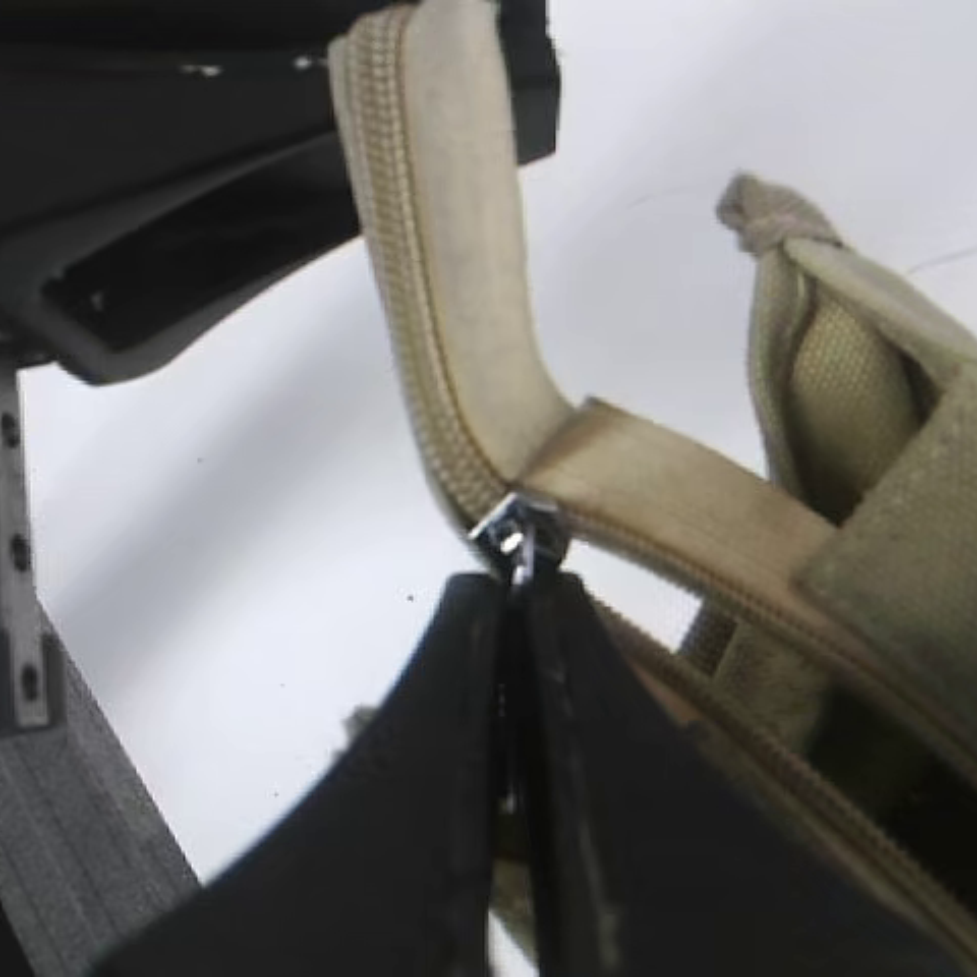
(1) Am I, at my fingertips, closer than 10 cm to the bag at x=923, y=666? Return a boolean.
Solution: true
